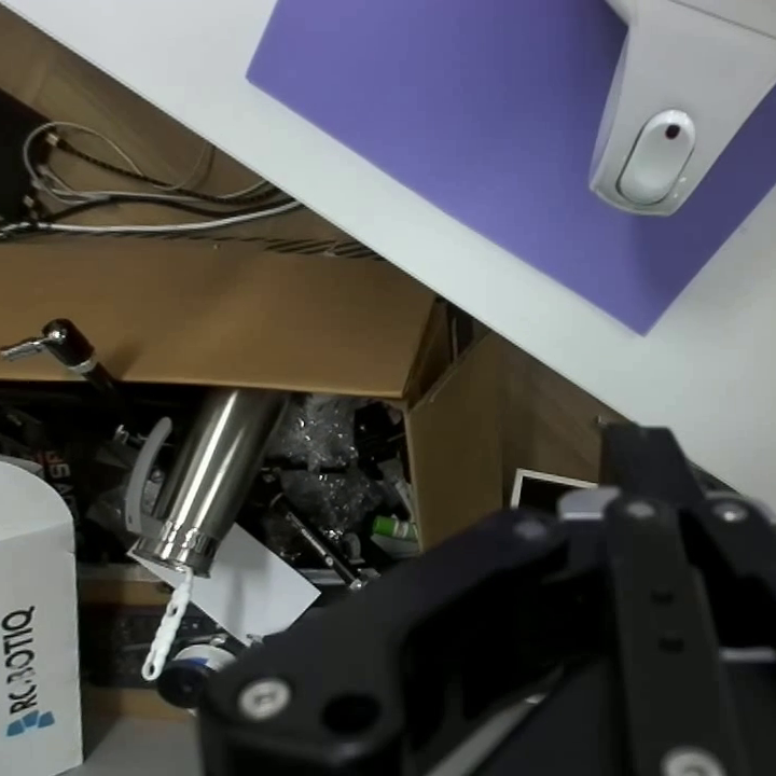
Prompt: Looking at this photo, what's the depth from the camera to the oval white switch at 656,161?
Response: 9.5 inches.

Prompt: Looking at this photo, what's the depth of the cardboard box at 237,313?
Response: 35.5 inches.

